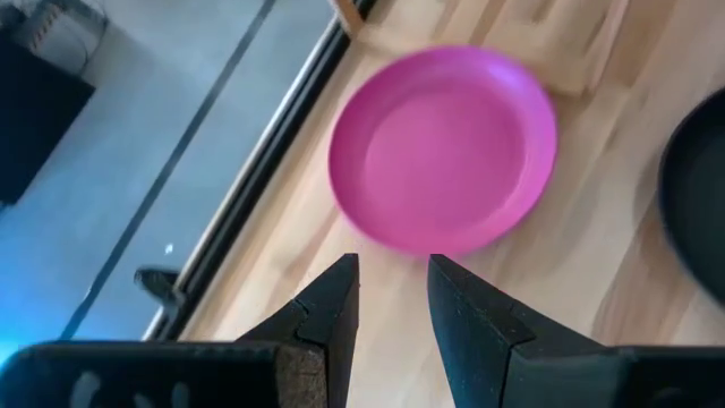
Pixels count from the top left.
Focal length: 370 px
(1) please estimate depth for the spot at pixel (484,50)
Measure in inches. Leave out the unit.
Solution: 12.5
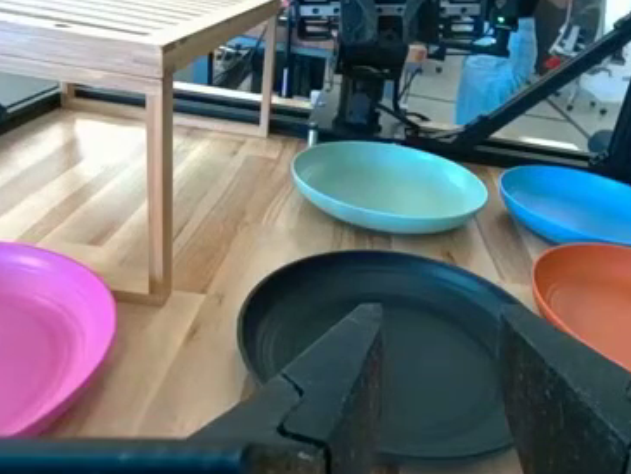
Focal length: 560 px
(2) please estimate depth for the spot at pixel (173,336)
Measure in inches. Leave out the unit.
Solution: 14.3
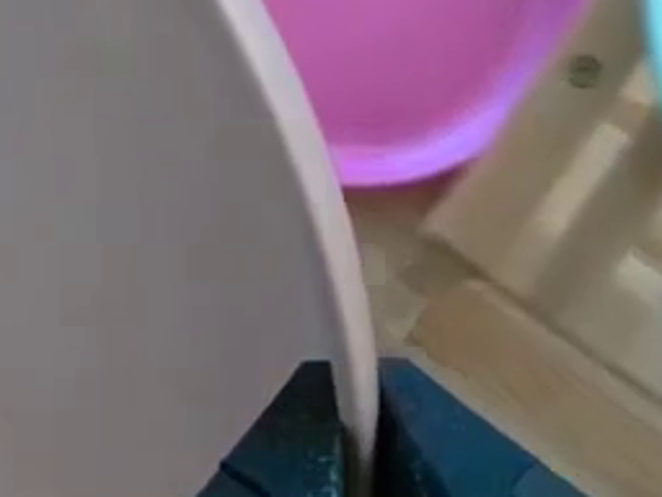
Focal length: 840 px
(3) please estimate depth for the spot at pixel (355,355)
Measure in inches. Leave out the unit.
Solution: 3.5
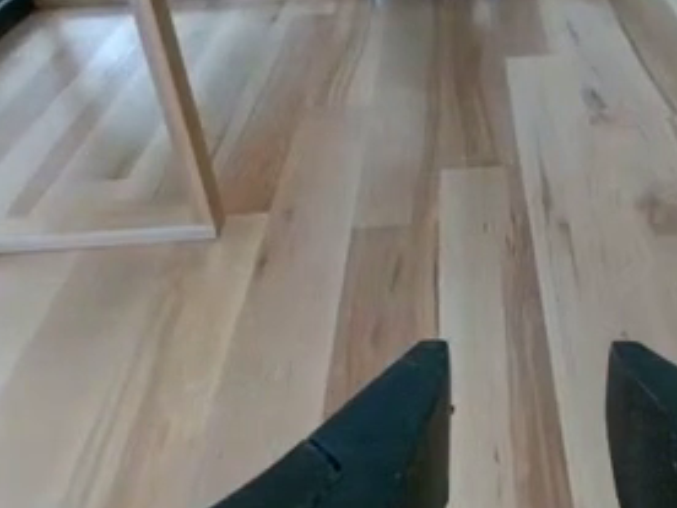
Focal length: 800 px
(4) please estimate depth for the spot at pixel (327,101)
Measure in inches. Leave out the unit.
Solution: 20.6
